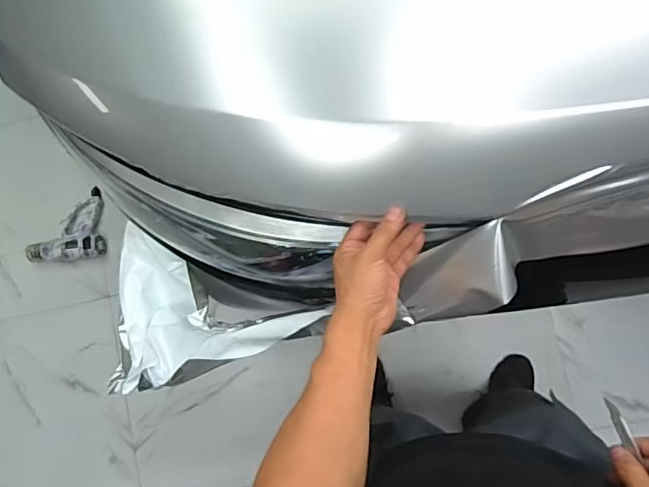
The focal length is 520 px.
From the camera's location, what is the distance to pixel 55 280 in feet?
5.077

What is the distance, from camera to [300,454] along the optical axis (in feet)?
1.443

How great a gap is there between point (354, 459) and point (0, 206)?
1.596m

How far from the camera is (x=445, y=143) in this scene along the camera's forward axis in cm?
103.2

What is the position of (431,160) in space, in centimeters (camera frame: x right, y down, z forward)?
(20.6, -16.1, 104.2)

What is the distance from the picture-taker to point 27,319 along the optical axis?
1513 millimetres

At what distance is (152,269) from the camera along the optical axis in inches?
36.63

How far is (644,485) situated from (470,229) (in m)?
0.291

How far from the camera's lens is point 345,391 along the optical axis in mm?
486

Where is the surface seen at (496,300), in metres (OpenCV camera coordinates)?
(0.189, 0.064, 0.589)

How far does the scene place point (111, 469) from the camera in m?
1.438

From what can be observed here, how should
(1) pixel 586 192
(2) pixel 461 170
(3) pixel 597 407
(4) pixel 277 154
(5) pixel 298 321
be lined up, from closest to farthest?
(1) pixel 586 192
(5) pixel 298 321
(4) pixel 277 154
(2) pixel 461 170
(3) pixel 597 407

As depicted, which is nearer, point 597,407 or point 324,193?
point 324,193

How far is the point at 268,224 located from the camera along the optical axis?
657 mm

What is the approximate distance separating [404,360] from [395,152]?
0.649 meters

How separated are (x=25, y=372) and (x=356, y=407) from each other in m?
1.375

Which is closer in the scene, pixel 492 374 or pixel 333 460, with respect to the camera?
pixel 333 460

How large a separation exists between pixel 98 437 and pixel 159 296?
781 millimetres

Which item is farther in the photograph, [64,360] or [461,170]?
[64,360]

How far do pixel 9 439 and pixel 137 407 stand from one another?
1.319 feet

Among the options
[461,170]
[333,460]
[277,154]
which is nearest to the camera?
[333,460]

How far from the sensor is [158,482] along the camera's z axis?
1.426 meters

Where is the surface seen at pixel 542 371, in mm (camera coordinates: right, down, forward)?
(574, 343, 1405)
